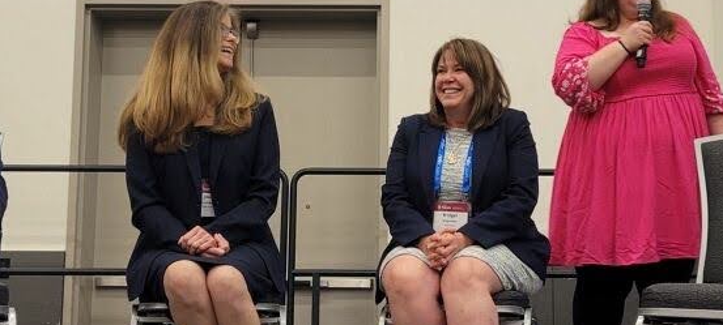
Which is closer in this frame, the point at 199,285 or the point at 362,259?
the point at 199,285

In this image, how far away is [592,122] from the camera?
2.67m

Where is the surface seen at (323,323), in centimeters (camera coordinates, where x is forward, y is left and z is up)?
(499, 19, -82)

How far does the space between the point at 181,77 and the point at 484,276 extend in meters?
0.90

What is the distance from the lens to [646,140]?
2.56 meters

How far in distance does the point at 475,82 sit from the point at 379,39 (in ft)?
8.15

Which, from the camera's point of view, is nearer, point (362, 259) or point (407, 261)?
point (407, 261)

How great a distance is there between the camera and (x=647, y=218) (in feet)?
8.21

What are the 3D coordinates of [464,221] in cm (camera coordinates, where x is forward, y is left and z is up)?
(244, -26, -15)

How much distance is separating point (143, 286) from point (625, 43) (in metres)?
1.36

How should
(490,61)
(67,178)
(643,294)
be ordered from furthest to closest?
(67,178) → (490,61) → (643,294)

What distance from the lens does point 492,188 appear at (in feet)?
8.01

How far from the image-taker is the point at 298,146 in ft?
16.6

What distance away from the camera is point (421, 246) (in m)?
2.34

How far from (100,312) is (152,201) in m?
2.76

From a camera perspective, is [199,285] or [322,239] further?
[322,239]

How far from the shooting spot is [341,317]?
4.96m

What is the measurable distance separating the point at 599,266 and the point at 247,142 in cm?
101

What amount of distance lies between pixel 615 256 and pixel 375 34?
2781 millimetres

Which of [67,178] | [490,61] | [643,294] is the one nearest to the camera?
[643,294]

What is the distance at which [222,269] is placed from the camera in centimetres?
225

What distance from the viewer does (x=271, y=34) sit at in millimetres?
5109

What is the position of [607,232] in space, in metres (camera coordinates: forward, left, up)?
(2.56, -0.66, -0.19)
